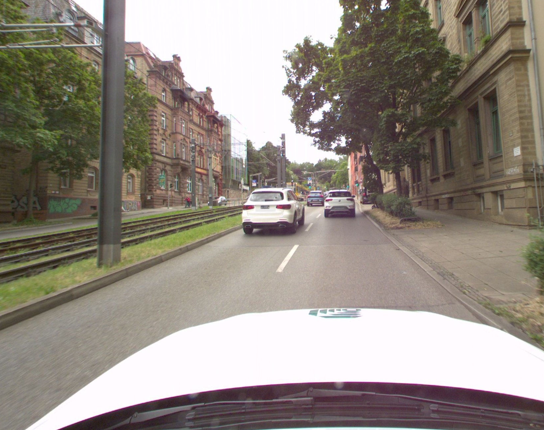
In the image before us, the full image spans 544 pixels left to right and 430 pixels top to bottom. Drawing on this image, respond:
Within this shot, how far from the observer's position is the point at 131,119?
107 feet

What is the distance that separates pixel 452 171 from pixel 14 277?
14.6 m

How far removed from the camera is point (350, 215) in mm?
18073

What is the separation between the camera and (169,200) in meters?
48.1

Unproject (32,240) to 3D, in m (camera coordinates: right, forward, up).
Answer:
(-8.22, 13.26, -0.79)

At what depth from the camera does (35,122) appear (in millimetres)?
20104

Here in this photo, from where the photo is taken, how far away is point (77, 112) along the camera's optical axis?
2677 cm

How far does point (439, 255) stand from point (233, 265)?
440 centimetres

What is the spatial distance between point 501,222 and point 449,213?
15.9 ft

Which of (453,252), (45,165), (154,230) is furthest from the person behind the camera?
(45,165)

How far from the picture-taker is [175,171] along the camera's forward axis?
4849cm

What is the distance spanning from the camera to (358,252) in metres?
7.74

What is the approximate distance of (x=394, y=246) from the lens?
824 cm

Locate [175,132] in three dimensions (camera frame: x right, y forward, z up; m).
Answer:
(-13.30, 48.43, 11.76)

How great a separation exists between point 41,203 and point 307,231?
25918 mm

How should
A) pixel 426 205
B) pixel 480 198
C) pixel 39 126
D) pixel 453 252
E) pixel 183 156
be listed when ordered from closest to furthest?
pixel 453 252 < pixel 480 198 < pixel 426 205 < pixel 39 126 < pixel 183 156

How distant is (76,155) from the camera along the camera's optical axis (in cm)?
2554

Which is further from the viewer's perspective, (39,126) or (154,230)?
(39,126)

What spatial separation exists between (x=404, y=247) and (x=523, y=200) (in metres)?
4.01

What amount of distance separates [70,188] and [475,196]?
32.2 m

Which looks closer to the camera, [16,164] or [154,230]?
[154,230]

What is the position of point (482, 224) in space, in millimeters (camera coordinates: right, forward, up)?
(7117, 9817, -364)

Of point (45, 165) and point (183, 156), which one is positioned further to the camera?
point (183, 156)
